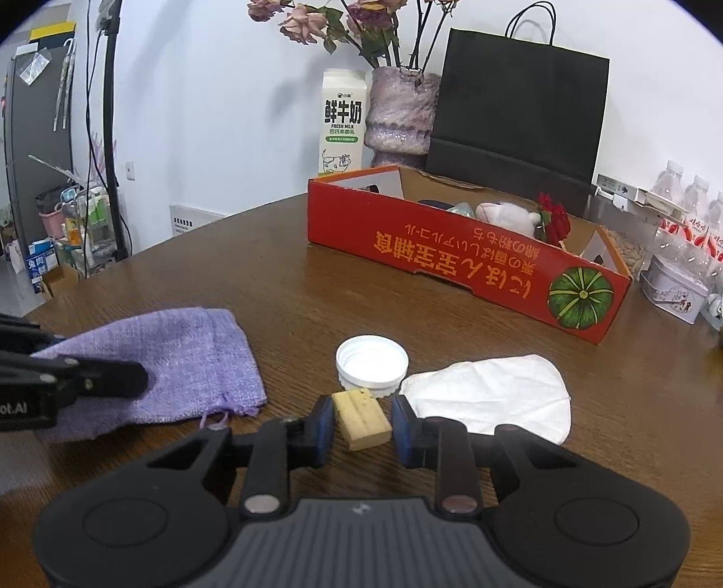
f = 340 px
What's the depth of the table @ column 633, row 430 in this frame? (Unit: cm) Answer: 16.6 centimetres
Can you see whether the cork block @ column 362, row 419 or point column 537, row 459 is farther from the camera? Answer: the cork block @ column 362, row 419
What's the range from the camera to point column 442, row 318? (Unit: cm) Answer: 25.6 centimetres
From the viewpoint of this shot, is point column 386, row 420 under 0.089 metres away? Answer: no
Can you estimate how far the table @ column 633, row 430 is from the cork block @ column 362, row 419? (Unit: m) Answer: 0.188 metres
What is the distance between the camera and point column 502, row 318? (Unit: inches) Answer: 10.4 inches
